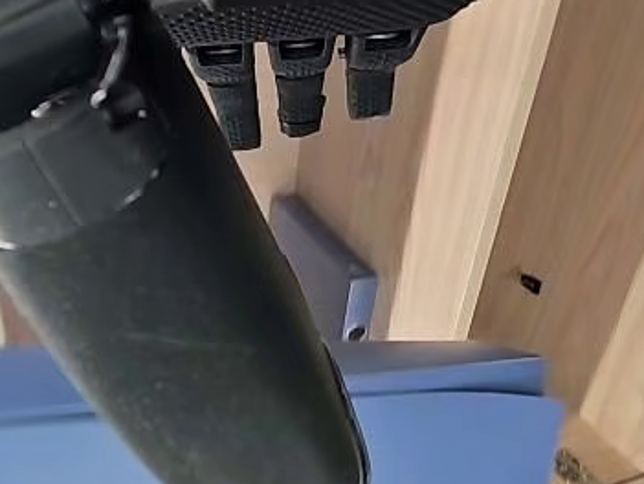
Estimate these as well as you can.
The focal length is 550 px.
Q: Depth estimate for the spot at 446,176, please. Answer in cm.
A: 48.8 centimeters.
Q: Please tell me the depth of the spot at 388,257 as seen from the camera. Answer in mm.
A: 585 millimeters.
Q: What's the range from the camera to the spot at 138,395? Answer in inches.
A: 2.8 inches.
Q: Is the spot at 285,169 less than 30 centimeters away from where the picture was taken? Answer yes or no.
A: No.
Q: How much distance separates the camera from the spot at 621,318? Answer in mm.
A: 812 millimeters.
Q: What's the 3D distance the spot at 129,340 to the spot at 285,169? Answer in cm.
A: 67.7 centimeters.
